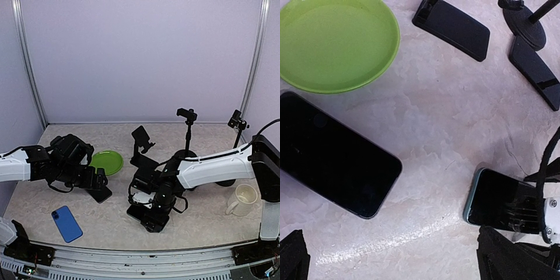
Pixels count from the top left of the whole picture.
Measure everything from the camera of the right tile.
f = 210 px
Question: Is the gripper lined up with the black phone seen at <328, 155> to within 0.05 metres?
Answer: nope

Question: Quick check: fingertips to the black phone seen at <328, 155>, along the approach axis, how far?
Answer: 10.4 centimetres

